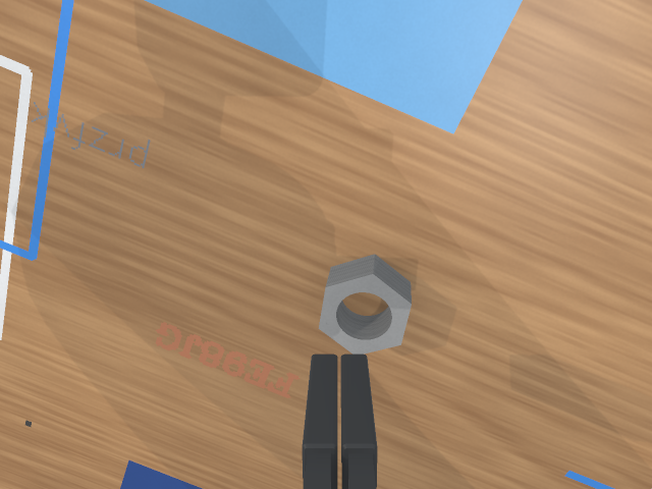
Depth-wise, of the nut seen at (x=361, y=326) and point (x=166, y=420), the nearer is the nut seen at (x=361, y=326).
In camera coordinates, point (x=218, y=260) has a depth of 16 cm.
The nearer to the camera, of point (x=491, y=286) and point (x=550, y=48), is point (x=550, y=48).
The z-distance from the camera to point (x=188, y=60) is 14 cm.
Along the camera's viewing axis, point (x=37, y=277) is 18 cm out.
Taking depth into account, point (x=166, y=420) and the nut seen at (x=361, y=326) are 9 cm apart.
